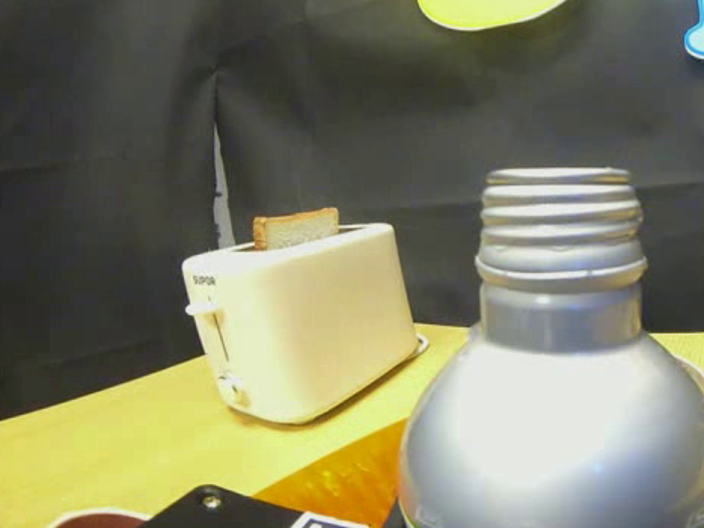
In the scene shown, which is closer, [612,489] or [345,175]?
[612,489]

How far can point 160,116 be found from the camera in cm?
93.1

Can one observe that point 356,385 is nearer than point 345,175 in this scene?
Yes

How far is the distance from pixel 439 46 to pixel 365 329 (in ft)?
1.524

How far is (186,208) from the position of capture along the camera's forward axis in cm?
98.4

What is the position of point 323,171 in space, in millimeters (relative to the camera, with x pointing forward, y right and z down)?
(818, -53, -171)

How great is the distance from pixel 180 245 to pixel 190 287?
591 millimetres

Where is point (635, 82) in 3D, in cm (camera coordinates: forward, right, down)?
(47.0, 31.6, -24.8)

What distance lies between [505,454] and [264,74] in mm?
950

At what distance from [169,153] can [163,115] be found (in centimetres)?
8.7

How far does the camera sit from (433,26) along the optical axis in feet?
2.086

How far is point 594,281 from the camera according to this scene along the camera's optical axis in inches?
2.77

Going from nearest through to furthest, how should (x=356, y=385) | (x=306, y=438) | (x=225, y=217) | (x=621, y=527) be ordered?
1. (x=621, y=527)
2. (x=306, y=438)
3. (x=356, y=385)
4. (x=225, y=217)

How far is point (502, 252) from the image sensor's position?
0.079 metres

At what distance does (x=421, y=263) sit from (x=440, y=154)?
0.594ft

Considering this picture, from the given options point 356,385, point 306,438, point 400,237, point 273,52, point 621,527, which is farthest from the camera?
point 273,52

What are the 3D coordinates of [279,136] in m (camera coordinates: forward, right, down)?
(0.880, -0.145, -0.253)

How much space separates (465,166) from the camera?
0.642m

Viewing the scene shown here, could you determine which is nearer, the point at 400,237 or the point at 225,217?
the point at 400,237

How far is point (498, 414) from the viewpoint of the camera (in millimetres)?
76

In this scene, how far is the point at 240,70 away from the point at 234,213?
1.069 ft

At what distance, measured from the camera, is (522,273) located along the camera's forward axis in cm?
7.5

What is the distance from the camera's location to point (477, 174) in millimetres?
632
